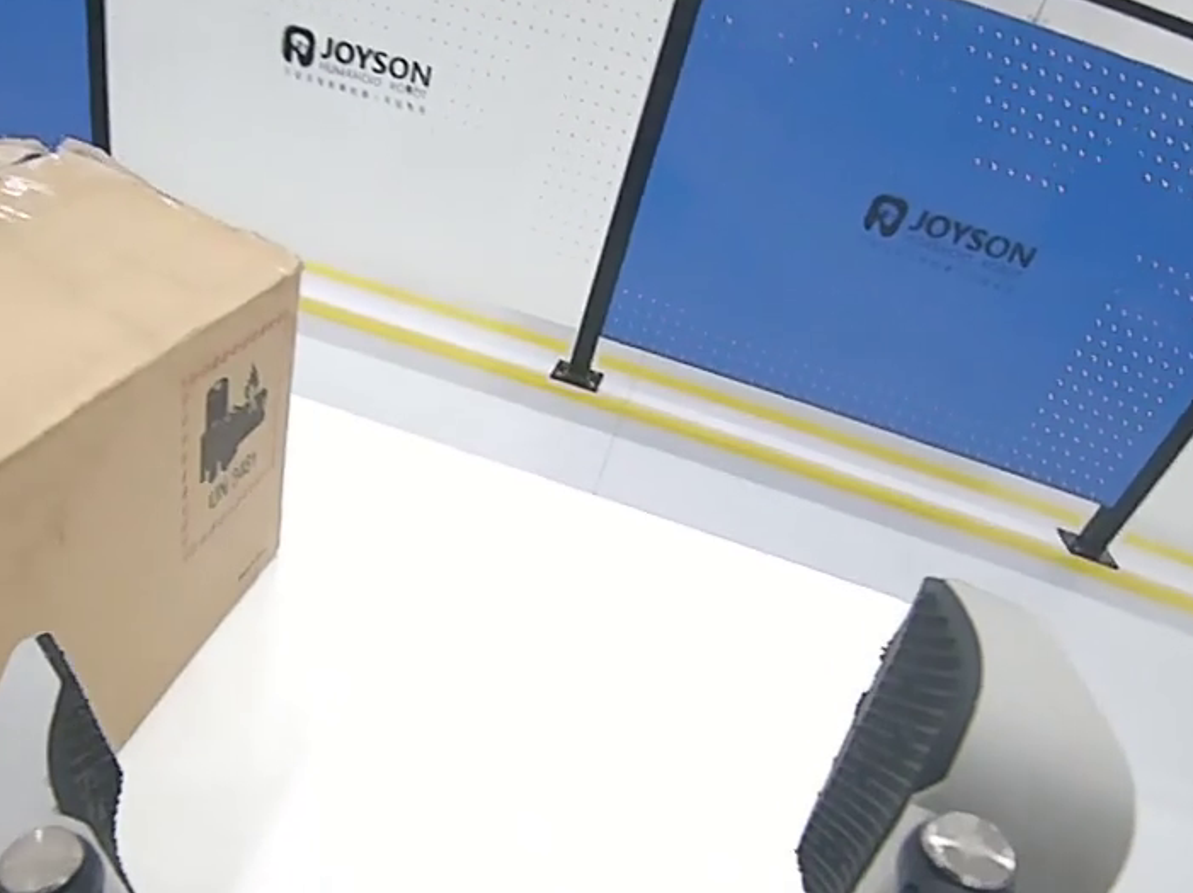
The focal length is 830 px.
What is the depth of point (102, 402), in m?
0.258
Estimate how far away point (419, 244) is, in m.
2.314
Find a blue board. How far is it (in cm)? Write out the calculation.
Position in the image: (981, 233)
Edges: (907, 436), (1044, 30)
Span in pixels = sqrt((1044 - 907)^2 + (436 - 30)^2) = 428 px
Physical span: about 96.8 cm
Depth = focal length * physical span / span in pixels = 830 * 96.8 / 428 = 187.7 cm
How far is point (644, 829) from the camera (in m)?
0.370
